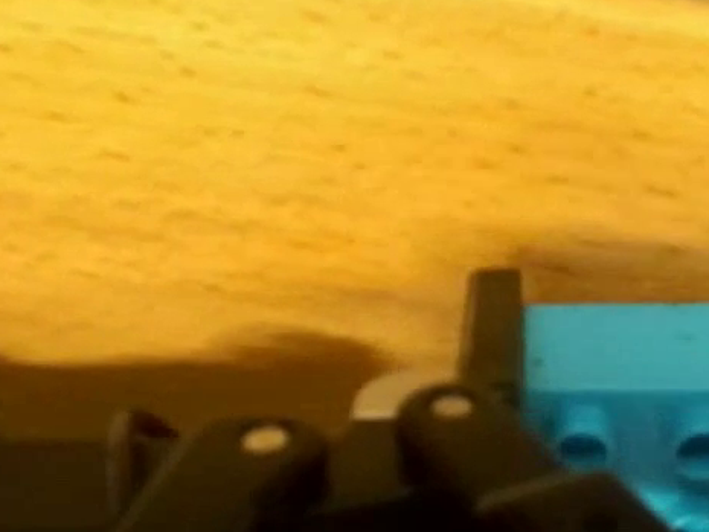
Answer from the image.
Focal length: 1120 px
Is the surface at (192, 67) out past 81mm from the camera? Yes or no?
=> yes
Is the surface at (324, 285) out past 400mm from the camera? Yes or no?
=> no
Is the surface at (592, 320) out past 80mm from the camera? Yes or no?
=> yes
Is the surface at (253, 406) out past 400mm from the camera? Yes or no?
=> no
Is the surface at (696, 46) out past 72mm from the camera? Yes or no?
=> yes
Is the surface at (258, 371) out past 90mm from the camera? Yes or no?
=> yes
